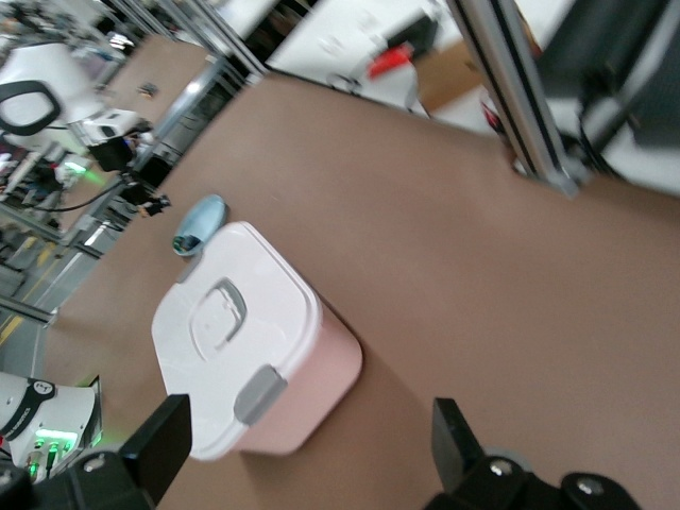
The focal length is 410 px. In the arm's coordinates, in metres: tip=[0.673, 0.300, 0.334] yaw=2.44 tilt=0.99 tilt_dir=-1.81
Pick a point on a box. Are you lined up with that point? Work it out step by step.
Box: pixel (227, 355)
Going straight down, the gripper lands: below the image
Offset right in the image ≈ -0.273 m
Offset up in the image ≈ 0.182 m
Image right, in the arm's axes = (cos(yaw), sin(yaw)) = (cos(2.44), sin(2.44)) = (-0.764, 0.645)
Image up, in the arm's axes = (-sin(yaw), cos(yaw)) = (-0.645, -0.764)
Move = offset right × image right + offset up × image up = -0.273 × (-0.764, 0.645) + 0.182 × (-0.645, -0.764) = (0.091, -0.315) m
Goal = tip + move = (0.673, 0.300) + (0.091, -0.315) = (0.764, -0.015) m
Distance to move = √(0.091² + (-0.315)²) = 0.328 m
Lined up (within 0.02 m)? 0.328 ≥ 0.02, so no
